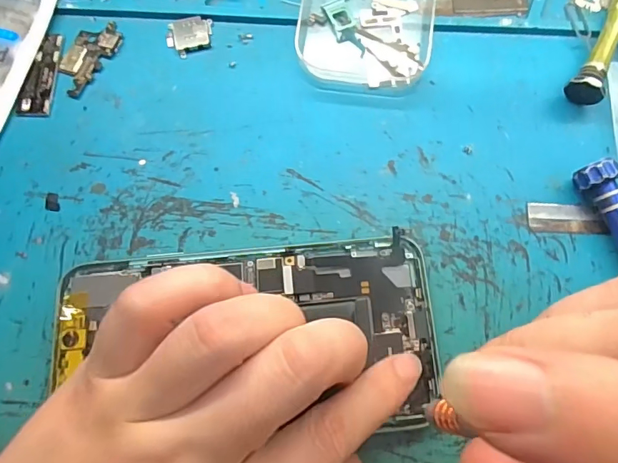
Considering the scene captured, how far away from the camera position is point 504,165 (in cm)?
20.0

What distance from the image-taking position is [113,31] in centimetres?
22.1

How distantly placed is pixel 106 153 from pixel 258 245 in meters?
0.083

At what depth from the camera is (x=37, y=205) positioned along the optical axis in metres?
0.204

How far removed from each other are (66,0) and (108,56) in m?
0.039

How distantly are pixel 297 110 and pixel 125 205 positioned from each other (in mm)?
89

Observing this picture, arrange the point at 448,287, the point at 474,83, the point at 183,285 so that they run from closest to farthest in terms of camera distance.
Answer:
the point at 183,285 < the point at 448,287 < the point at 474,83

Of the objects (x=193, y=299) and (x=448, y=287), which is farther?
(x=448, y=287)

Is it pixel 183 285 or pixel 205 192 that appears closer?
pixel 183 285

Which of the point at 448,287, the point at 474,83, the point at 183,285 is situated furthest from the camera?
the point at 474,83

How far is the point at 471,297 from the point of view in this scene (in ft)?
0.613

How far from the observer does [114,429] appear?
0.130m

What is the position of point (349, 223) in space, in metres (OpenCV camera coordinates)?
(0.018, -0.004, 0.198)

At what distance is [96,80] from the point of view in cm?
21.7

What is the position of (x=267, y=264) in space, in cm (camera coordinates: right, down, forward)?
(-1.7, 1.3, 18.9)

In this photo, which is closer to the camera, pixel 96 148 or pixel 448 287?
pixel 448 287

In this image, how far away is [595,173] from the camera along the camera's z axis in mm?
180

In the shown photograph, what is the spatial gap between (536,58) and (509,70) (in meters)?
0.015

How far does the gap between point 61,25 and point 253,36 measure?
0.095 m

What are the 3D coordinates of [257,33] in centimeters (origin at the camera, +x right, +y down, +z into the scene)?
(-2.6, -10.0, 22.0)

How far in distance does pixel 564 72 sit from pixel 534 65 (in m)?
0.014

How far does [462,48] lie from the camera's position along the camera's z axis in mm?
214

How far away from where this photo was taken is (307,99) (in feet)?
0.696
